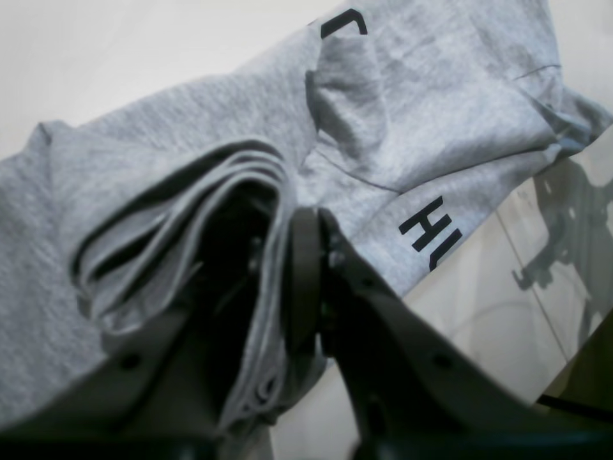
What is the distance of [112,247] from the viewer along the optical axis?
0.10 meters

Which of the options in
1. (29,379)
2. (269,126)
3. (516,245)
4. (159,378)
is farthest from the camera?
(516,245)

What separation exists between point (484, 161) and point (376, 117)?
9.6 centimetres

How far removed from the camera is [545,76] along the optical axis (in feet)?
0.84

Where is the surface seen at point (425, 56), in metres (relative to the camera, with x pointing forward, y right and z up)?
(0.219, 0.073, 0.107)

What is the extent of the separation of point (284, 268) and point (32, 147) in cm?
12.5

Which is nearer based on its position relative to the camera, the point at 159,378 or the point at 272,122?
the point at 159,378

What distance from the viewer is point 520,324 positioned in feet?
0.80

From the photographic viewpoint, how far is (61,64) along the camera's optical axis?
0.15 metres

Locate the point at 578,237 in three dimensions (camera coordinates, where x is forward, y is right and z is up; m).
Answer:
(0.284, 0.215, -0.006)

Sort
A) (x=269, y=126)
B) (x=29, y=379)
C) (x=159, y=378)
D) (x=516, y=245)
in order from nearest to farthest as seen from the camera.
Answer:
1. (x=159, y=378)
2. (x=29, y=379)
3. (x=269, y=126)
4. (x=516, y=245)

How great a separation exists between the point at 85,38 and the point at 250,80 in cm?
7.7

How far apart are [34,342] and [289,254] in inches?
4.37

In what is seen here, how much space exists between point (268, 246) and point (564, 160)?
0.980ft

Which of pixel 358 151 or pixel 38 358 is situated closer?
pixel 38 358

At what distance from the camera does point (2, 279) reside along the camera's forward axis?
0.416ft

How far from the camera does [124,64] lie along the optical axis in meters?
0.16

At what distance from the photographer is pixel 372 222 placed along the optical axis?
195 millimetres

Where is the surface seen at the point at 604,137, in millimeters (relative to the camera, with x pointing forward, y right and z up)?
(324, 268, 83)

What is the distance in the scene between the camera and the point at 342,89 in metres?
0.17

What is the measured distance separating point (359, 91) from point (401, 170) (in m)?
0.05

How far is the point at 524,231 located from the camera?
0.26 meters
